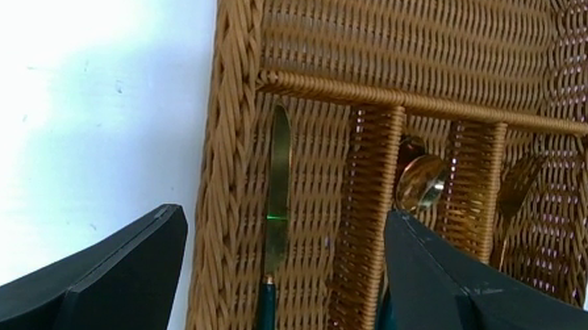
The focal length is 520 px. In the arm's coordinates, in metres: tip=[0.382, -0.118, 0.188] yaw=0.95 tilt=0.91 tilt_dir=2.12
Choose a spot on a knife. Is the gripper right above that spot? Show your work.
Knife: at (274, 224)
Going straight down, the gripper lands at: (162, 170)
Offset right in the image ~ 0.067 m
Offset up in the image ~ -0.035 m
Image right, in the arm's axes = (cos(yaw), sin(yaw)) = (cos(0.95), sin(0.95)) = (0.582, 0.813)
Image up, in the arm's axes = (-sin(yaw), cos(yaw)) = (-0.813, 0.582)
Move = offset right * image right + offset up * image up = 0.067 * (0.582, 0.813) + (-0.035) * (-0.813, 0.582) = (0.067, 0.034) m
Goal = tip + move = (0.382, -0.118) + (0.067, 0.034) = (0.449, -0.084) m
Distance to move = sqrt(0.067**2 + 0.034**2) = 0.075 m
Lined up (within 0.02 m)? 0.075 >= 0.02, so no
